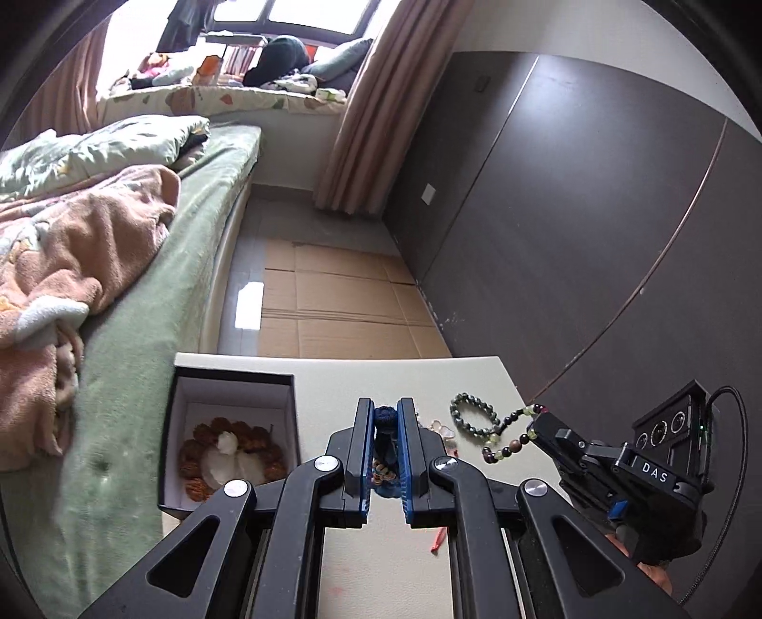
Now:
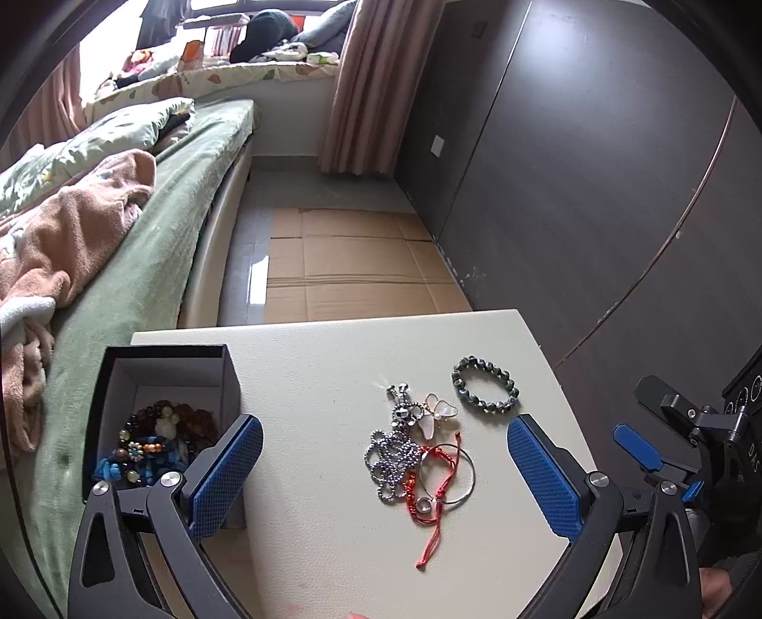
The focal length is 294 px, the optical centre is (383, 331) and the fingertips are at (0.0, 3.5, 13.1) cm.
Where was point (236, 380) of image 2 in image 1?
[294, 405]
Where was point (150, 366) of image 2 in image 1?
[210, 387]
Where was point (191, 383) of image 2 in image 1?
[247, 403]
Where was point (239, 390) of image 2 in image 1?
[295, 413]
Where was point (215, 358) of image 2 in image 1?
[283, 385]
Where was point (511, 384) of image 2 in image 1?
[494, 415]
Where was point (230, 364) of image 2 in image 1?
[293, 391]
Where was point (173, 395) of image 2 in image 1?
[226, 413]
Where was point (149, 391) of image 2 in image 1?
[199, 408]
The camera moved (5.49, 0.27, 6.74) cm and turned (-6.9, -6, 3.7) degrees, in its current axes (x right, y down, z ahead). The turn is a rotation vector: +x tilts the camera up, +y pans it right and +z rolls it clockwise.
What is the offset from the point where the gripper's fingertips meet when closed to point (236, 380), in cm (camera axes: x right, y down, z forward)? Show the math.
Match in image 1: (294, 405)
Lens distortion: too large to triangulate
Estimated depth ≈ 19.8 cm
Right of the camera ≈ -11.0 cm
Down from the camera ≈ 3.7 cm
Offset = (right, down, depth) - fingertips = (-11.0, 3.7, 19.8) - (0.0, 3.5, 13.1) = (-11.0, 0.2, 6.7) cm
If I closed now, would that point be between the fingertips? no
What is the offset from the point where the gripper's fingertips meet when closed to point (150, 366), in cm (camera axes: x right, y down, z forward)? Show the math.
Match in image 1: (210, 387)
Lens distortion: too large to triangulate
Estimated depth ≈ 16.9 cm
Right of the camera ≈ -17.5 cm
Down from the camera ≈ 2.7 cm
Offset = (right, down, depth) - fingertips = (-17.5, 2.7, 16.9) - (0.0, 3.5, 13.1) = (-17.5, -0.8, 3.8) cm
If I closed now, would that point be between the fingertips? no
